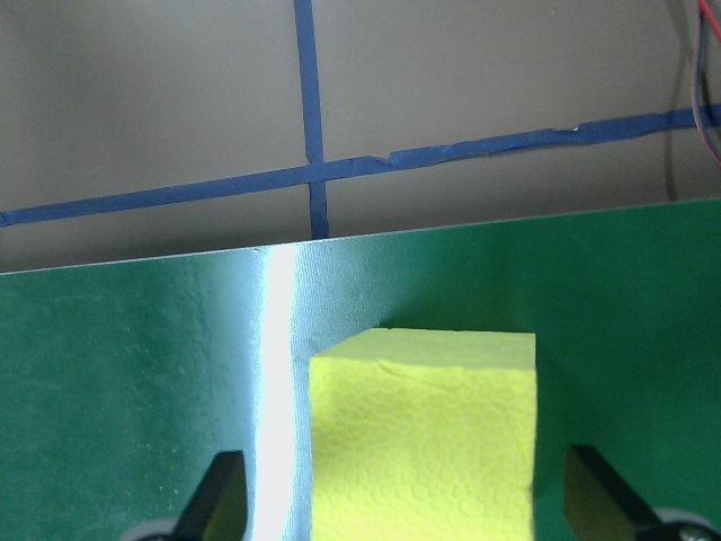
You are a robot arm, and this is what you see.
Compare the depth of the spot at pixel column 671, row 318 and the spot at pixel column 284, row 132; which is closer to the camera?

The spot at pixel column 671, row 318.

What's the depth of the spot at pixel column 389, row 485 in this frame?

About 0.138m.

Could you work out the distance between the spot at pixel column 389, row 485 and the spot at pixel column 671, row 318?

About 0.104m.

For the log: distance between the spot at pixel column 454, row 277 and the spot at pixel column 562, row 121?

About 0.108m.

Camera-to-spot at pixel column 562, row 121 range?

About 0.242m.

